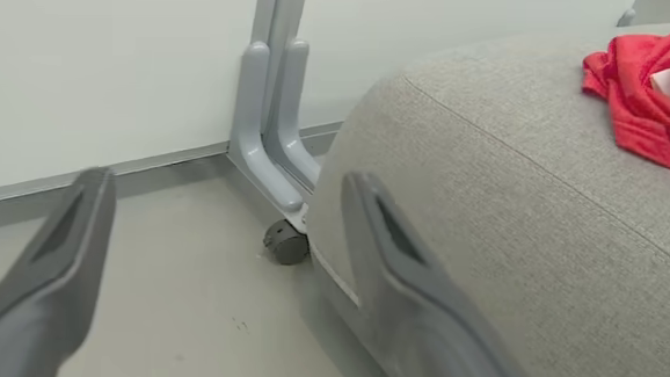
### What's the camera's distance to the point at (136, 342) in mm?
593 millimetres

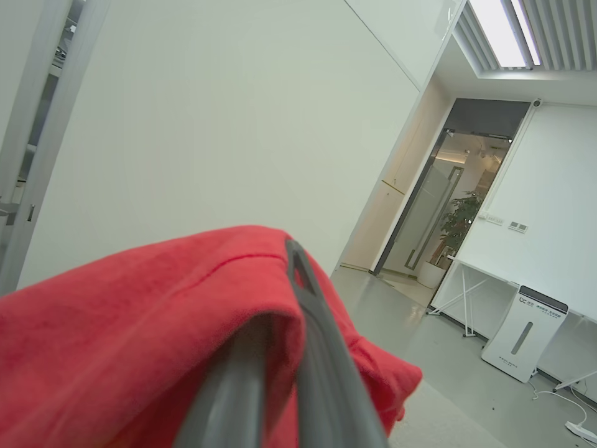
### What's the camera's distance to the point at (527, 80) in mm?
2860 millimetres

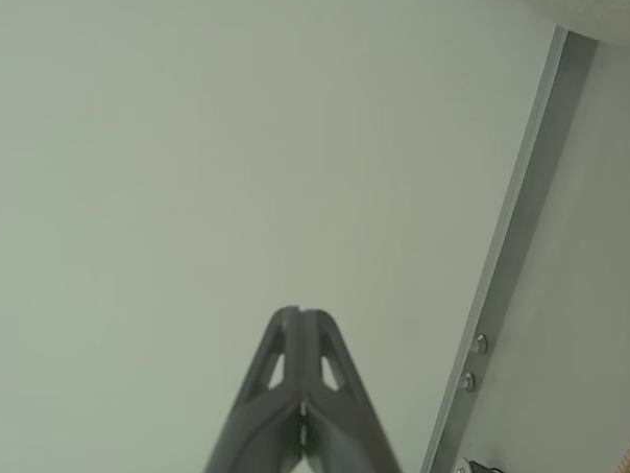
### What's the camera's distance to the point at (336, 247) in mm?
786 millimetres

